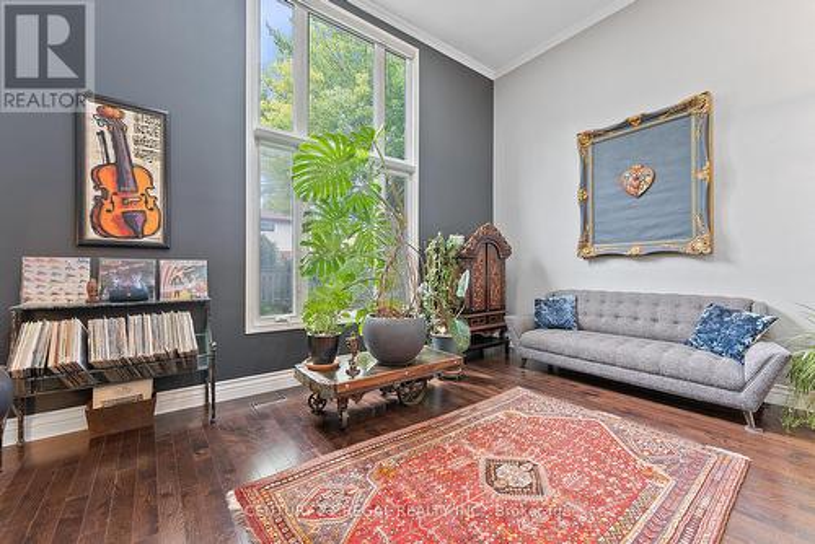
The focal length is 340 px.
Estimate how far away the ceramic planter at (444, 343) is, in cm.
360.1
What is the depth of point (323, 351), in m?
2.594
